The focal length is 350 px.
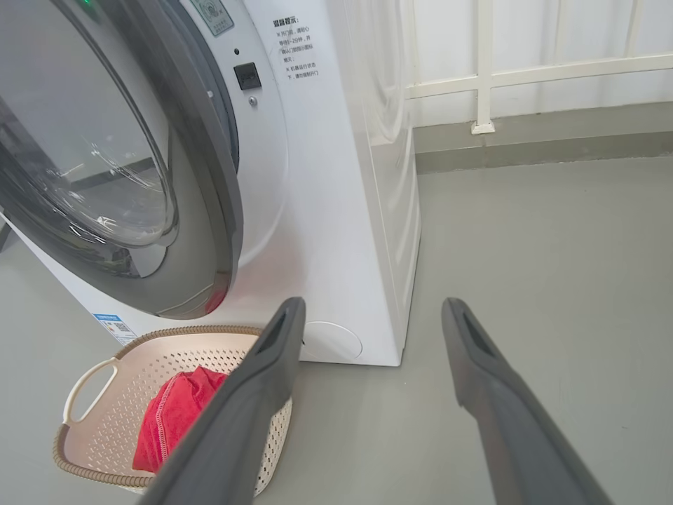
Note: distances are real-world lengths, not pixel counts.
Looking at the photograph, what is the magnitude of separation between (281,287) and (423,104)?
89.6 cm

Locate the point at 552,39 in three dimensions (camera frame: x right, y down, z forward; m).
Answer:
(0.605, -0.598, 0.898)

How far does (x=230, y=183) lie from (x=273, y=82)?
0.375 ft

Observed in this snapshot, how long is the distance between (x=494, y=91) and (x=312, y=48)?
102.9cm

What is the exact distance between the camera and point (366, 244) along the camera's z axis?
0.385 metres

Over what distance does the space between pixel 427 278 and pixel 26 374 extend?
0.892m

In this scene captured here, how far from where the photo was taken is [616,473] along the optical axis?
13.93 inches

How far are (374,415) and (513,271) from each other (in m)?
0.392

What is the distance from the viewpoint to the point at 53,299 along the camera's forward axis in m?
0.993

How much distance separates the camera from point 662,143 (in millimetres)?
844

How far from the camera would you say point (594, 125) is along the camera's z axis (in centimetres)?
93.5

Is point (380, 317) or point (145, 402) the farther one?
point (145, 402)

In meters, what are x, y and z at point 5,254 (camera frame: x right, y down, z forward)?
(-1.288, 0.009, 1.366)

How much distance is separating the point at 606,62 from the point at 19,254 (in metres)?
2.060

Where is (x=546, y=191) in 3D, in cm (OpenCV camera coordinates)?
(55.1, -15.9, 85.7)

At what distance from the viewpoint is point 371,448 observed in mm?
453

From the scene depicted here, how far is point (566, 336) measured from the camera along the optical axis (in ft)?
1.672

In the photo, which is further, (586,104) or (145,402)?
(586,104)

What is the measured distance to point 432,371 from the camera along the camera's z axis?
1.716 ft

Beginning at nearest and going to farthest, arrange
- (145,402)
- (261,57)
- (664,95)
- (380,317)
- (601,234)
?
1. (261,57)
2. (380,317)
3. (145,402)
4. (601,234)
5. (664,95)

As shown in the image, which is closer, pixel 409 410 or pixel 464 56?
pixel 409 410

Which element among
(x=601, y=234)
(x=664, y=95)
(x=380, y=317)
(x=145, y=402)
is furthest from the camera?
(x=664, y=95)

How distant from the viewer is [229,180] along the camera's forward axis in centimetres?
26.8
